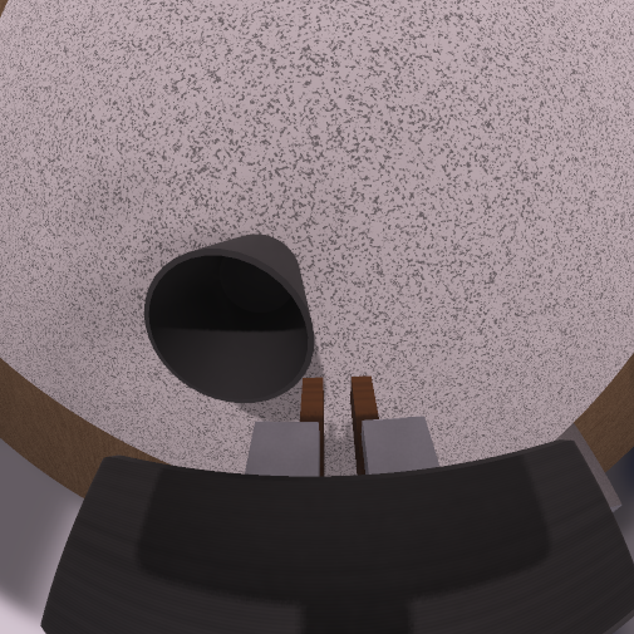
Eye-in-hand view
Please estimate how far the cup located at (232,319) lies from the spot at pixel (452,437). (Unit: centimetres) 26.8 cm.
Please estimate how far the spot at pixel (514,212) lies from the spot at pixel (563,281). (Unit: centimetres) 8.9 cm.
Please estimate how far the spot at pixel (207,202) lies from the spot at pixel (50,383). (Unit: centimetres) 36.0 cm.
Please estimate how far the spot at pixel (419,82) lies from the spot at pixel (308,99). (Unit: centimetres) 7.2 cm.
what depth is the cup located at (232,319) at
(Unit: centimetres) 20.5 cm.
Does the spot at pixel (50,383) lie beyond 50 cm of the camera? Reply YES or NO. NO.
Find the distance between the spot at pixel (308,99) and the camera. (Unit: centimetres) 14.9 cm.
